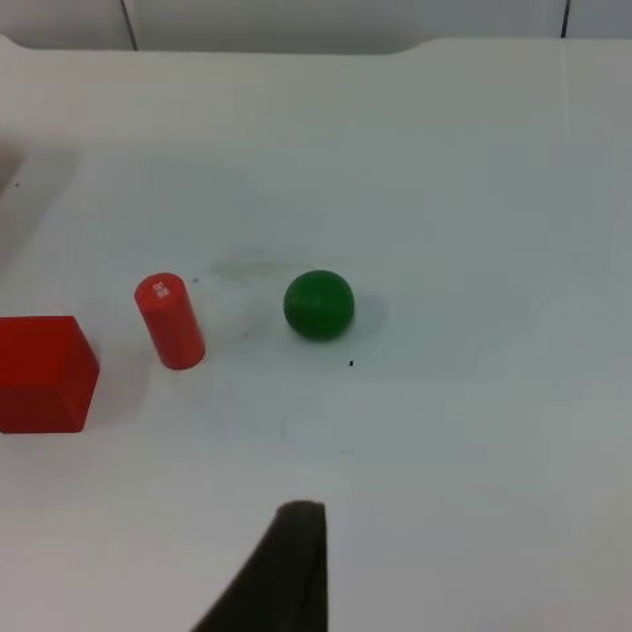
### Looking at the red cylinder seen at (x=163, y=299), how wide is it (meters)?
Close to 0.027 m.

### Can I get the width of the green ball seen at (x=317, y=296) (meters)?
It measures about 0.043 m.

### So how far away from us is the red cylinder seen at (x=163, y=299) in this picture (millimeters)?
About 462 mm from the camera.

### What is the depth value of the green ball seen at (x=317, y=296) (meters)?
It's 0.491 m away.

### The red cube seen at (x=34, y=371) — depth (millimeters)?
Maybe 442 mm.

